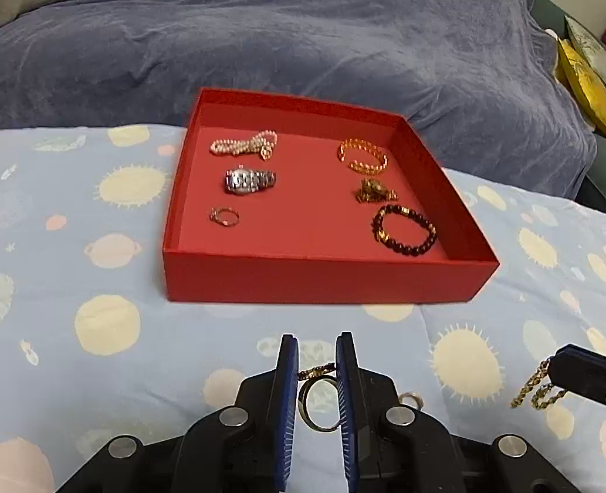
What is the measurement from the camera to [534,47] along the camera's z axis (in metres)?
1.133

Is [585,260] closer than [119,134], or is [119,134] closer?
[119,134]

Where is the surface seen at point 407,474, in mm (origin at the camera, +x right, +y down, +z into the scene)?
(21, 47, 62)

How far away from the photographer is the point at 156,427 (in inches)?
6.66

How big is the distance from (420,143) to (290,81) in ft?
1.562

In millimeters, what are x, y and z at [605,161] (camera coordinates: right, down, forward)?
(1074, -318, 941)

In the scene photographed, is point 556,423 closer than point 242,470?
No

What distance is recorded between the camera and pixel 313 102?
0.386 metres

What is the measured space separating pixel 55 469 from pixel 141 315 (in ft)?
0.375

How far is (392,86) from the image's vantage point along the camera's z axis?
78.2 centimetres

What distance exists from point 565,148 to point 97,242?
4.131ft

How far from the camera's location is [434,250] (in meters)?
0.321

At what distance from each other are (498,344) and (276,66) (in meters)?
0.696

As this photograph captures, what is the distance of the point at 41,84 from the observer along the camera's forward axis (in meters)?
0.619

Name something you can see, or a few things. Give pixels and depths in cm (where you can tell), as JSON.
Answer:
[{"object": "red tray", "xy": [318, 283], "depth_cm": 23.4}, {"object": "table", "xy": [25, 333], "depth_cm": 18.0}, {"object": "gold hoop", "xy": [318, 406]}]

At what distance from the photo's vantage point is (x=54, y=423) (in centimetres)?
15.1

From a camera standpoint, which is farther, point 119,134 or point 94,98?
point 94,98

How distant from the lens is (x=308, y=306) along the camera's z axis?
25.1 centimetres
